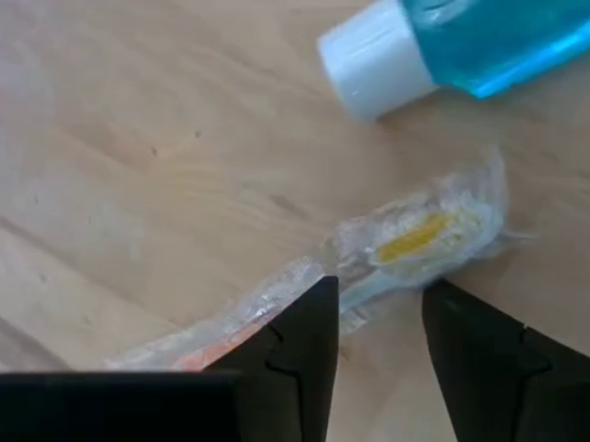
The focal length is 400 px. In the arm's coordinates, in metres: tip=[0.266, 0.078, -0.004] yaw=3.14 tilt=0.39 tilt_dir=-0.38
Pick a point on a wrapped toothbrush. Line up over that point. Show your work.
Wrapped toothbrush: at (420, 233)
Where the gripper would land: (380, 291)
Offset right in the picture ≈ 0.011 m
Offset up in the picture ≈ 0.018 m
Picture right, in the arm's axes = (cos(yaw), sin(yaw)) = (cos(3.14), sin(3.14)) = (-1.000, 0.002)
Picture up, in the arm's axes = (-sin(yaw), cos(yaw)) = (-0.002, -1.000)
Move = offset right · picture right + offset up · picture up = 0.011 · (-1.000, 0.002) + 0.018 · (-0.002, -1.000) = (-0.011, -0.018) m
New position = tip + move = (0.266, 0.078) + (-0.011, -0.018) = (0.255, 0.060) m
Length of the move = √((-0.011)² + (-0.018)²) = 0.021 m
Lined up before the move (within 0.02 m)? 0.021 ≥ 0.02, so no
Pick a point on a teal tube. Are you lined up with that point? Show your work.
Teal tube: at (502, 44)
Where the gripper would land: (380, 291)
Offset right in the picture ≈ 0.027 m
Offset up in the picture ≈ 0.059 m
Picture right, in the arm's axes = (cos(yaw), sin(yaw)) = (cos(3.14), sin(3.14)) = (-1.000, 0.002)
Picture up, in the arm's axes = (-sin(yaw), cos(yaw)) = (-0.002, -1.000)
Move = offset right · picture right + offset up · picture up = 0.027 · (-1.000, 0.002) + 0.059 · (-0.002, -1.000) = (-0.027, -0.059) m
New position = tip + move = (0.266, 0.078) + (-0.027, -0.059) = (0.239, 0.019) m
Length of the move = √((-0.027)² + (-0.059)²) = 0.065 m
Lined up (within 0.02 m)? 0.065 ≥ 0.02, so no
